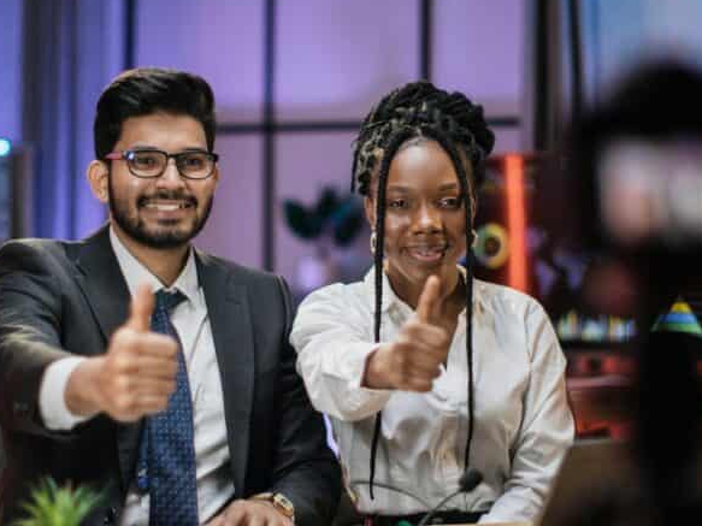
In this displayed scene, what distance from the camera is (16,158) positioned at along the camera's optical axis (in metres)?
4.90

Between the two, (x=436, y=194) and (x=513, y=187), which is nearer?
(x=436, y=194)

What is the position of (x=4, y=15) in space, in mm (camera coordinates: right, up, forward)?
(-1437, 1028, 5721)

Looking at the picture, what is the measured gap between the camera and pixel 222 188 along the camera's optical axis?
6013 millimetres

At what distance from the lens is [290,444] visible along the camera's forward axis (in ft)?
7.37

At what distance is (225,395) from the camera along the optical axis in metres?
2.21

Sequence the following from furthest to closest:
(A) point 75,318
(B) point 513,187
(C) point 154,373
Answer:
(B) point 513,187 → (A) point 75,318 → (C) point 154,373

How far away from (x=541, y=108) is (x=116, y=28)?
213 cm

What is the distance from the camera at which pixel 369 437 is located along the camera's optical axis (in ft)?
7.17

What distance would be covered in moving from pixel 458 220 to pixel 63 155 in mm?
3806

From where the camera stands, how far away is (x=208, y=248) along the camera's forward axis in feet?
19.5

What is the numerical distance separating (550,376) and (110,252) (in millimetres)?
743

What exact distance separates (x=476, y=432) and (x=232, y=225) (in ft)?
12.9

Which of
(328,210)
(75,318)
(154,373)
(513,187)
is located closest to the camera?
(154,373)

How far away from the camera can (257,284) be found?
235 cm

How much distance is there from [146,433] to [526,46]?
112 inches

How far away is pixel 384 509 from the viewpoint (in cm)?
216

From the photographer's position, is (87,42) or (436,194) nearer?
(436,194)

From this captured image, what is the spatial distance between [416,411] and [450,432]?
0.21 feet

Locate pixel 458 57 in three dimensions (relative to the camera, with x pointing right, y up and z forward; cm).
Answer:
(43, 83, 557)

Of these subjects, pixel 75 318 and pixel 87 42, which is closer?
pixel 75 318

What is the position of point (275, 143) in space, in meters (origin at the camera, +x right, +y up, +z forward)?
(-0.33, 0.51, 5.95)

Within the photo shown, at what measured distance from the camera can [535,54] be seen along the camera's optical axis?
458 cm
